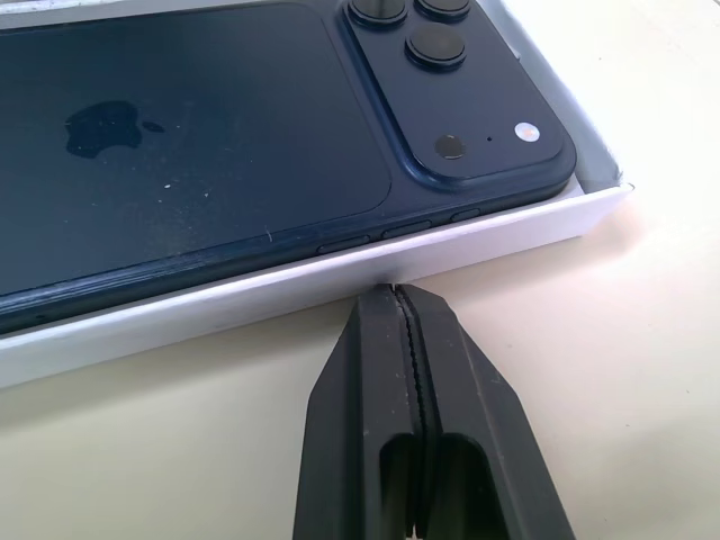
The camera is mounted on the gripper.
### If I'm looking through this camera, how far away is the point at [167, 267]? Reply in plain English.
The distance from the camera to the point at [167, 267] is 7.9cm.

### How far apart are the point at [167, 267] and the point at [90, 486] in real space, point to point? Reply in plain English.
The actual distance between the point at [167, 267] and the point at [90, 486] is close to 4.6cm.

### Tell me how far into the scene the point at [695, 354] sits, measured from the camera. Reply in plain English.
The range from the camera to the point at [695, 354] is 10.6cm.

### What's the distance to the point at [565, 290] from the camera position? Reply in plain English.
From where the picture was taken, the point at [565, 290] is about 11.0cm away.

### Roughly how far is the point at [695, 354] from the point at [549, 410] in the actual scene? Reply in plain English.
The distance from the point at [695, 354] to the point at [549, 410] is 4.3cm.

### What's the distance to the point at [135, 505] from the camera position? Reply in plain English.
The distance from the camera to the point at [135, 505] is 8.4cm.

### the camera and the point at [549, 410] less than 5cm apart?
no

